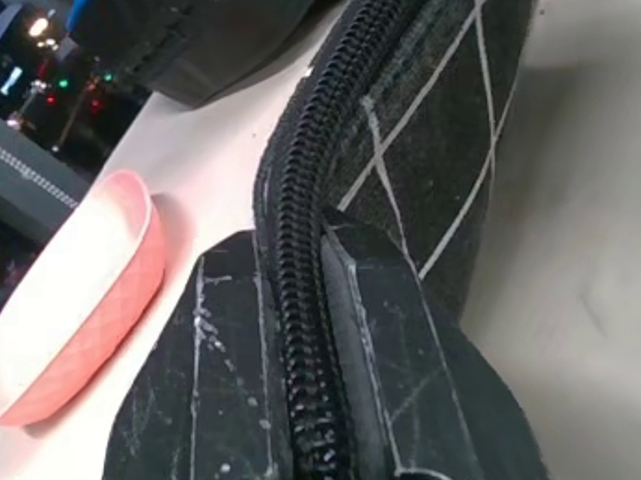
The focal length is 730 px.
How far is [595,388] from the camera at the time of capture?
0.505 feet

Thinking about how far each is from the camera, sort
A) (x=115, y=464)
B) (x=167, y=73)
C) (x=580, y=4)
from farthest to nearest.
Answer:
(x=167, y=73), (x=580, y=4), (x=115, y=464)

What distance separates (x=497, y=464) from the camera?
0.060m

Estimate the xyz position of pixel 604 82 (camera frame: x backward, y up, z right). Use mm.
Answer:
(-207, 42, 76)

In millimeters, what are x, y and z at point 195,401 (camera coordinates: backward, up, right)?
(-61, -14, -11)

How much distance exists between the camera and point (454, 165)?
144mm

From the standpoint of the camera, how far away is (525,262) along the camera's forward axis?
0.187 meters

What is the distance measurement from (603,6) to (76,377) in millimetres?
263

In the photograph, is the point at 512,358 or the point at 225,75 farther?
the point at 225,75

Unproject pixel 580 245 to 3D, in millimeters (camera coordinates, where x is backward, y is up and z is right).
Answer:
(-178, -1, 59)

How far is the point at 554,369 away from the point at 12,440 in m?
0.319

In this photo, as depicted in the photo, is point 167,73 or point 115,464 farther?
point 167,73

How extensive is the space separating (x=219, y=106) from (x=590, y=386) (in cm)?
34.0

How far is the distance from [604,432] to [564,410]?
0.010 m

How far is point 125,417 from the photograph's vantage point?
0.205 feet

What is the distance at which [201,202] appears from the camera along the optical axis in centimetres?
38.2

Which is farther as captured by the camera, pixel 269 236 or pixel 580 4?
pixel 580 4

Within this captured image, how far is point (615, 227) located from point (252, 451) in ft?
0.454

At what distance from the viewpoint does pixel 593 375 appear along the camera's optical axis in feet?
0.512

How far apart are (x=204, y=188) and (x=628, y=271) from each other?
261 mm

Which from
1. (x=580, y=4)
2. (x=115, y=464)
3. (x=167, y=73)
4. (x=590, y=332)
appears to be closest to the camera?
(x=115, y=464)

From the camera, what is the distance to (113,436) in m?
0.061

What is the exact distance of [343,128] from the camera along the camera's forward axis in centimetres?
9.9
